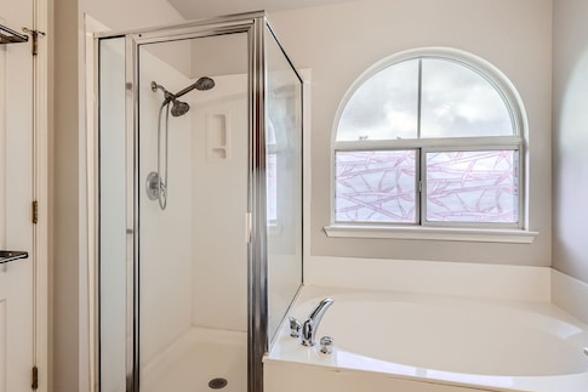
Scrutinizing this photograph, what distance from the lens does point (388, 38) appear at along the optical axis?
7.61 feet

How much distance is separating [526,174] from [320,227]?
1400 millimetres

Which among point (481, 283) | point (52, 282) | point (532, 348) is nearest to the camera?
point (52, 282)

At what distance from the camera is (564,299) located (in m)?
2.12

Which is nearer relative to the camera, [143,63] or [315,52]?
[143,63]

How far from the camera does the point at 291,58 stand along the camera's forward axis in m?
2.40

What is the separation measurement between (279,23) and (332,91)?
69 cm

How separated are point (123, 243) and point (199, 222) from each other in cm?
48

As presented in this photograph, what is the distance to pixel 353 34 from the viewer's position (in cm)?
236

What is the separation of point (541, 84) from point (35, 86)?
9.52 feet

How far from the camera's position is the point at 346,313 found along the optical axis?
2.16 m

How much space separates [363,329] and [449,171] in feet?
4.11

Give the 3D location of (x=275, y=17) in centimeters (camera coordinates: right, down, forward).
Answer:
(-15, -140, 245)

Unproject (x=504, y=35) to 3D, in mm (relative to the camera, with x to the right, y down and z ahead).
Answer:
(1379, -1062, 2211)

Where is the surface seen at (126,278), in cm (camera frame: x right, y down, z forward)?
(-89, 43, 164)

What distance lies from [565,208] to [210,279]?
2189mm

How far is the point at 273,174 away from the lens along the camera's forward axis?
170 centimetres

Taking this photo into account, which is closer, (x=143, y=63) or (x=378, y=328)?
(x=143, y=63)

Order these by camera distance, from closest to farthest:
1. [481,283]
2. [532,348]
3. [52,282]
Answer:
[52,282], [532,348], [481,283]

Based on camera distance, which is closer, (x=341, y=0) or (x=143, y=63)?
(x=143, y=63)

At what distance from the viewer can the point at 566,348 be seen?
1801mm

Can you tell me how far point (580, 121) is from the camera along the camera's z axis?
6.32 ft

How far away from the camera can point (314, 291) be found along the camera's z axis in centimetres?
234
